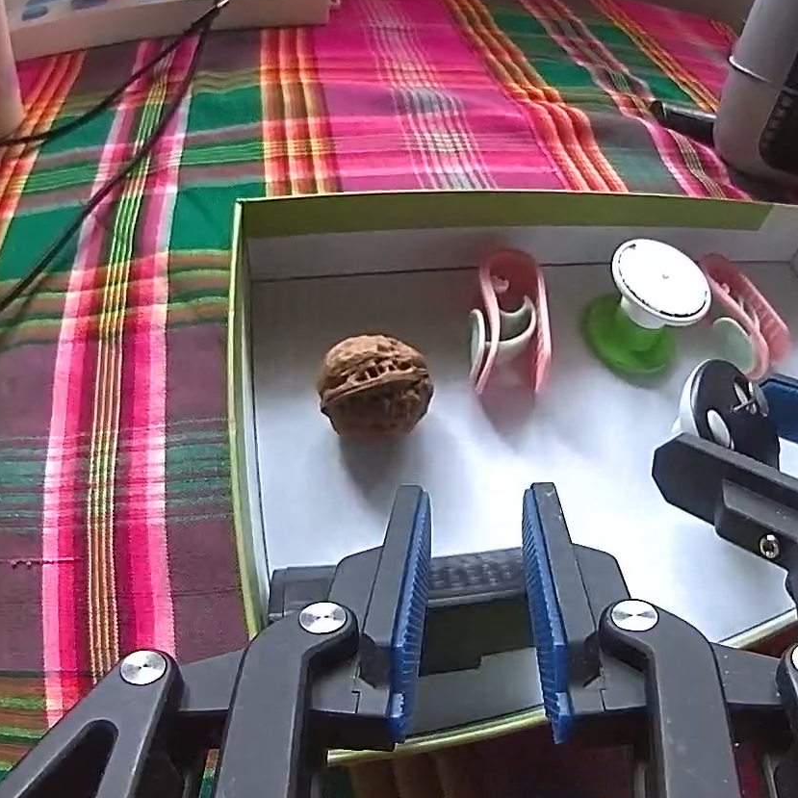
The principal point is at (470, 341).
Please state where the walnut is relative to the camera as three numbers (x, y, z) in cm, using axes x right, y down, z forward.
(-2.4, 0.7, 14.6)
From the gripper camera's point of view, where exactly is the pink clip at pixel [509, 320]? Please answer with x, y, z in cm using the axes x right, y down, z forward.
(1.1, -1.0, 18.0)
